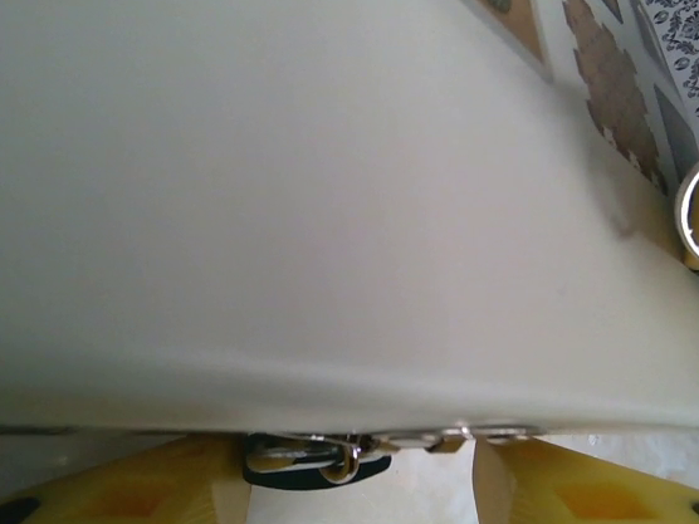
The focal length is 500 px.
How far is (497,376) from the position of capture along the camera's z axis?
45 mm

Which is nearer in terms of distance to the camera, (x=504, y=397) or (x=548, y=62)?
(x=504, y=397)

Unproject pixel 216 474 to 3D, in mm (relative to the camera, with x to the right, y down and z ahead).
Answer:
(-20, 32, 73)

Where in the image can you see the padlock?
[302, 454]

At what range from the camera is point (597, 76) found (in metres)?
0.089

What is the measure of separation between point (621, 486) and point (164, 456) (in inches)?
2.69

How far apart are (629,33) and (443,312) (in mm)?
115

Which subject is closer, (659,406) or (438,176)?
(438,176)

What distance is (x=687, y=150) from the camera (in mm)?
125

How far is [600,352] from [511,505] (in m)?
0.029

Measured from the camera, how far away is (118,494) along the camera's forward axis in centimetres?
7.0

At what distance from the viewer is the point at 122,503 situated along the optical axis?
0.230 ft

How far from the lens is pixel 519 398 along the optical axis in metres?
0.048

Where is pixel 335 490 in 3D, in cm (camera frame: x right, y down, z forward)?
(-0.4, 5.8, 12.3)

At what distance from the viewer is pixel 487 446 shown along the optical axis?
0.280ft

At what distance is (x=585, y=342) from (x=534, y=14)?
51 mm

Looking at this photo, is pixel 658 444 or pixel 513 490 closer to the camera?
pixel 513 490

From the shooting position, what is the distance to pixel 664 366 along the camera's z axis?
73 millimetres
